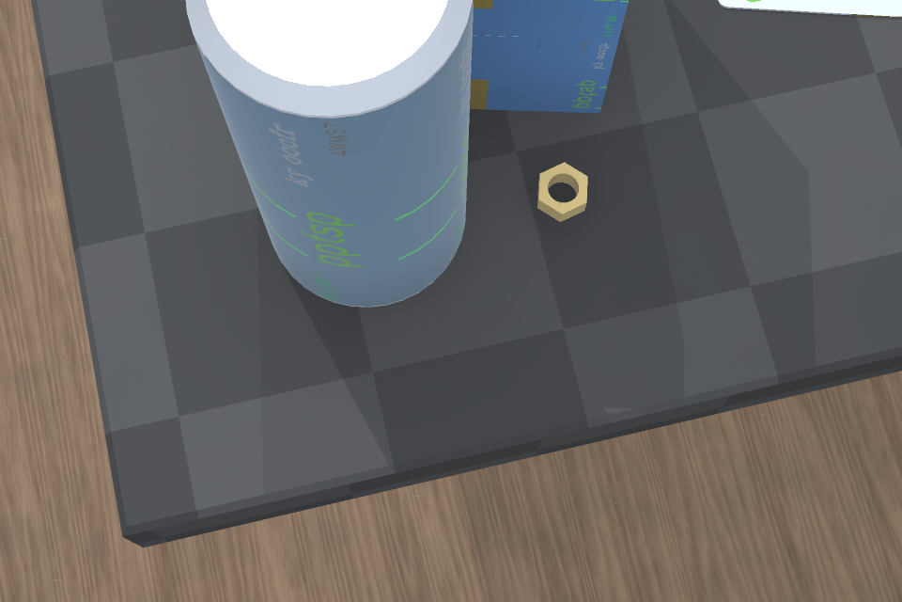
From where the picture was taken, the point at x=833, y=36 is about 40.2 centimeters away.
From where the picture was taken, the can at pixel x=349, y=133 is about 26.3 centimeters away.
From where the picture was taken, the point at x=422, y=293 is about 38.2 centimeters away.
